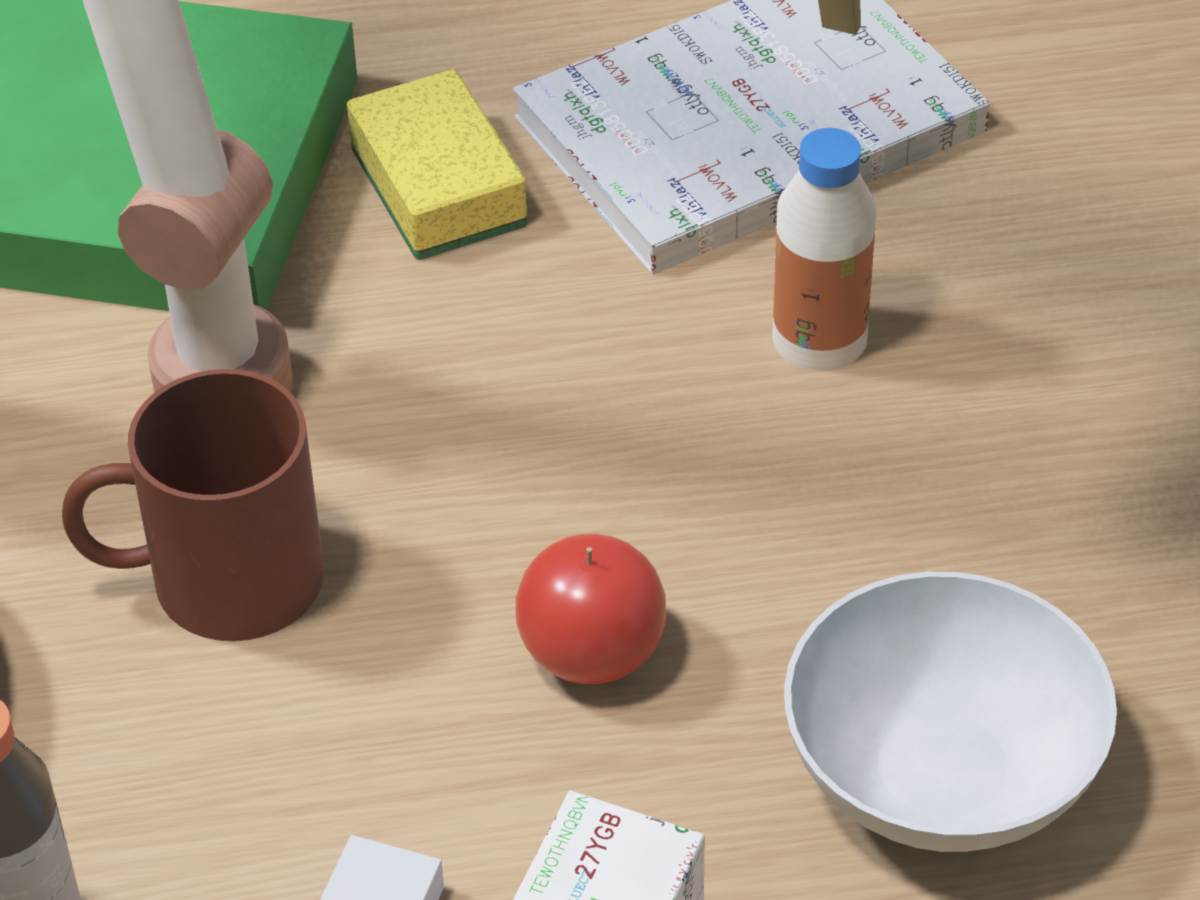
What's the distance from my viewpoint to the sponge near x=437, y=164 (feet)? A rough figure will do.
~5 feet
depth from camera for the mug near x=221, y=540
Use feet. A rough figure will do.
~5 feet
Looking at this photo, what's the depth of the spot at pixel x=1118, y=668 (feet)? A rough figure will do.
~5 feet
So how far away from us is the spot at pixel x=742, y=22 in this picture (feet)? A rough figure will do.
~6 feet
From where this photo was taken, how far away is the book near x=739, y=117 (feet)? A rough figure will do.
~5 feet
